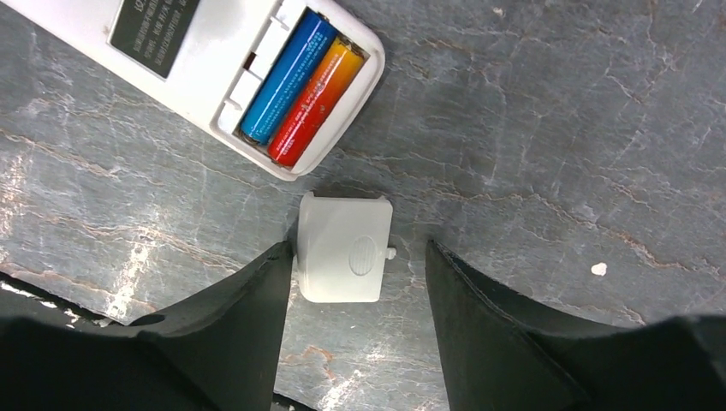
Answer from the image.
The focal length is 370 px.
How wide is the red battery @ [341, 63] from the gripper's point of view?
1.0 centimetres.

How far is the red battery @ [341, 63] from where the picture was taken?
10.8 centimetres.

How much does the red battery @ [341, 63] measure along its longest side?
4.3 centimetres.

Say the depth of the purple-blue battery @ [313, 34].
10.4 centimetres.

